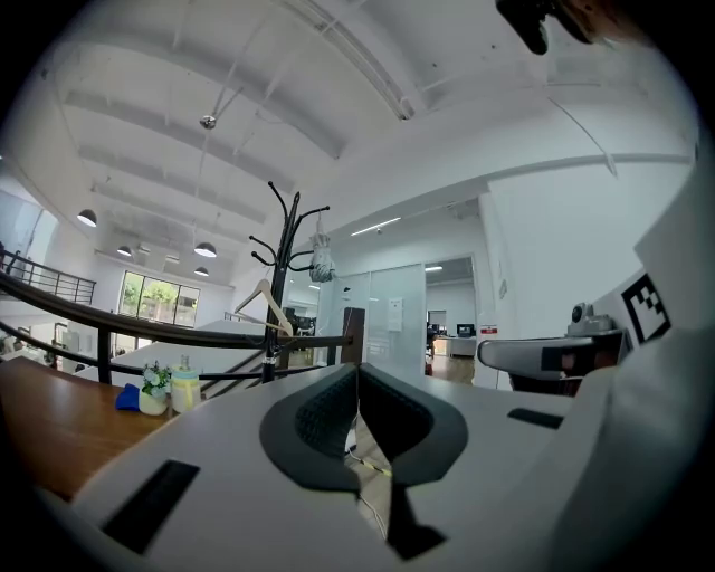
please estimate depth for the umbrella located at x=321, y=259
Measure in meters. Roughly 0.7 meters
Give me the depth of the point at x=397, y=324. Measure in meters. Roughly 3.3 meters
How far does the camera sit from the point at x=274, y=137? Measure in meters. Roughly 2.0 meters
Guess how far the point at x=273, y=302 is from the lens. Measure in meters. Roughly 0.5 meters
